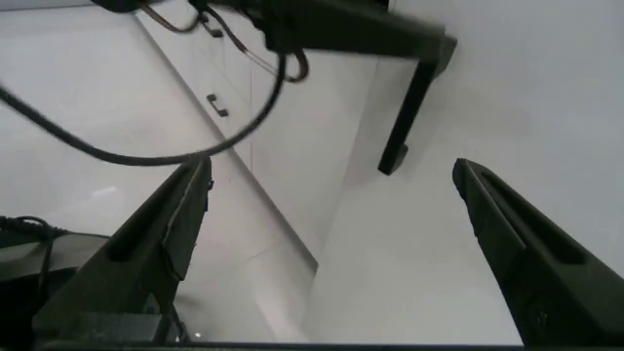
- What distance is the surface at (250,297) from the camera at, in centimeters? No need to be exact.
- about 75 cm
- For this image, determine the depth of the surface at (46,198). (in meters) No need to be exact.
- about 0.89 m
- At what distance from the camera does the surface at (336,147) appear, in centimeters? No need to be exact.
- about 47 cm
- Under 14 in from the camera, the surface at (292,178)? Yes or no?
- no
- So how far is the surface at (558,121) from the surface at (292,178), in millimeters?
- about 447 mm
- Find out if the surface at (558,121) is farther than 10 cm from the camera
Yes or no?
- yes
